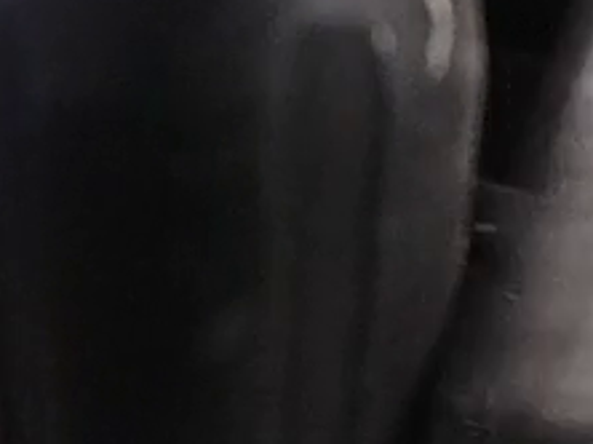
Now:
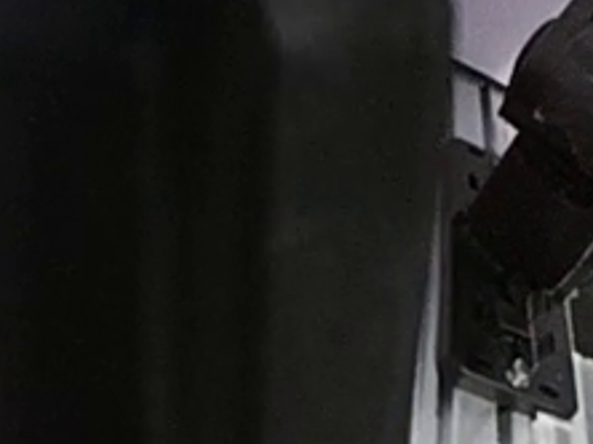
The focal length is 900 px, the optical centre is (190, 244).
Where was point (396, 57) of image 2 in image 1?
on the gripper
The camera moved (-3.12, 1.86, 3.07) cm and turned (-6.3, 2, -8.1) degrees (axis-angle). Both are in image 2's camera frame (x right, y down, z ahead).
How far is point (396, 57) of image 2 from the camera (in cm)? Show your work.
Match in image 1: it moves with the camera, so can't triangulate
Depth ≈ 4.5 cm
